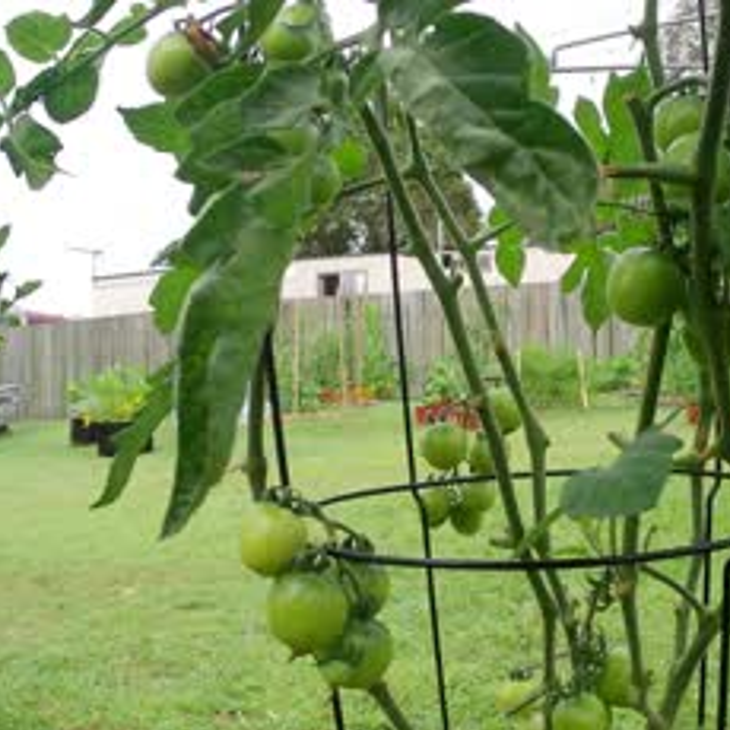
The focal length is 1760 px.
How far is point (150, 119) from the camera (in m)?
1.199
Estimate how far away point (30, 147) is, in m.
1.458
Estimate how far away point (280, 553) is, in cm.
116.3
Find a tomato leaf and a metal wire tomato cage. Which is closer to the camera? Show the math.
Tomato leaf: pixel (230, 331), depth ≈ 81.3 cm
Metal wire tomato cage: pixel (541, 566), depth ≈ 117.6 cm
Comparison: 81.3 < 117.6
Closer: tomato leaf
